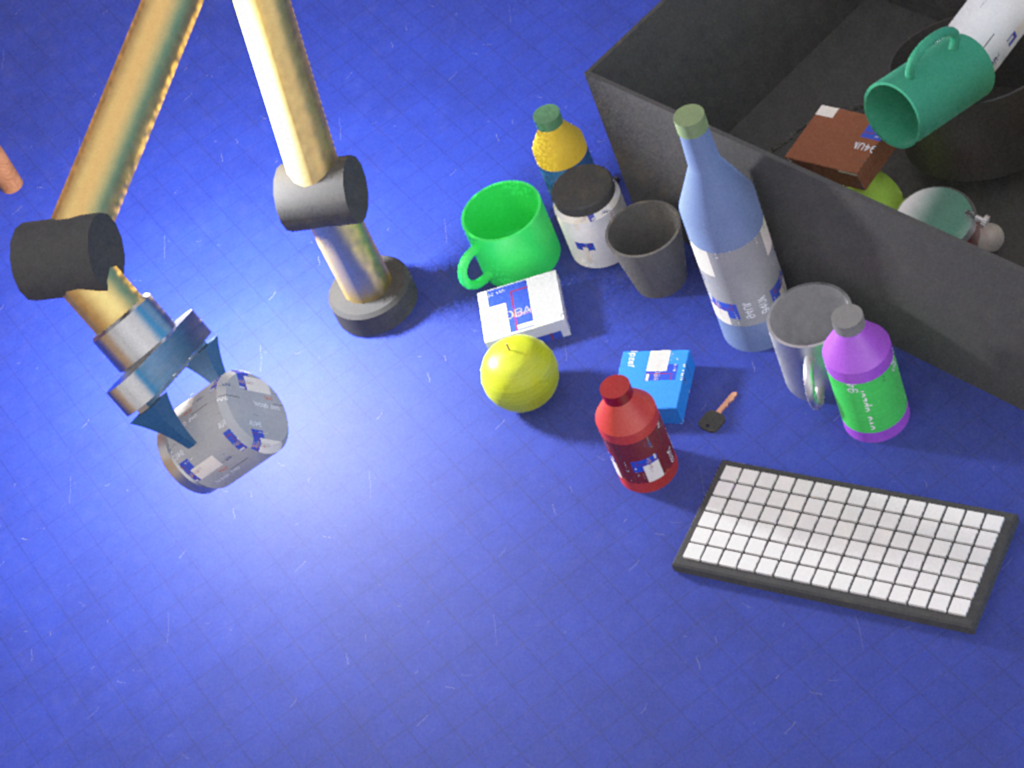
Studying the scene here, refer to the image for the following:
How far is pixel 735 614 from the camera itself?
7.441 ft

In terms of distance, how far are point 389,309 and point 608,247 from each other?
0.812 feet

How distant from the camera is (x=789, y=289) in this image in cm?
239.5

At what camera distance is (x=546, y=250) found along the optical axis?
2616mm

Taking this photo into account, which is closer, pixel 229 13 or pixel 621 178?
pixel 621 178

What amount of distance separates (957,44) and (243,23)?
2.327ft

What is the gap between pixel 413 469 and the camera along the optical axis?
8.223 feet

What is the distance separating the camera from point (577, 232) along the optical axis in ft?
8.429

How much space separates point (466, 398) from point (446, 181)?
0.338m

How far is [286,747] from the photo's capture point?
2324 mm

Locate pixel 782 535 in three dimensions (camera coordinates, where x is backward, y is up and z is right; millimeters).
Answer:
(-2289, -143, 255)

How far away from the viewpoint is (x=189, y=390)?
268.1 centimetres

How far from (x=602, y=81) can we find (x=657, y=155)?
0.320 ft

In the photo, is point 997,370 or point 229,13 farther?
point 229,13

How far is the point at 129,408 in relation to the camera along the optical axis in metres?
2.163

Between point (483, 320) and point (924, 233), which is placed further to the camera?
point (483, 320)

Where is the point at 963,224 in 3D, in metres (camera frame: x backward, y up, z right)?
(-2.415, 0.159, 0.450)
